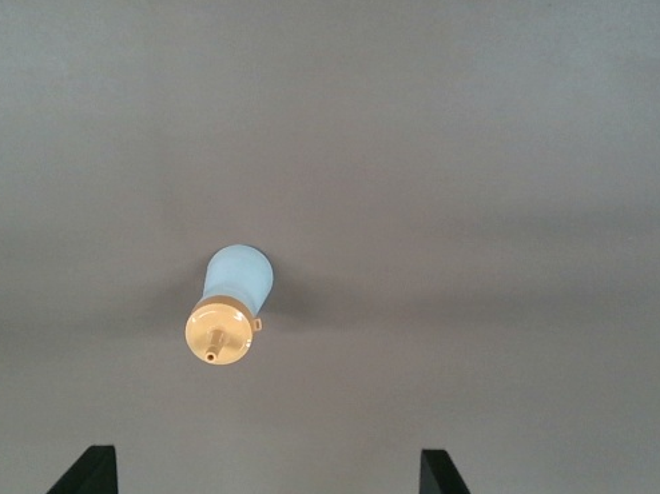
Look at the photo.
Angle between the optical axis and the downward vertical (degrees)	15 deg
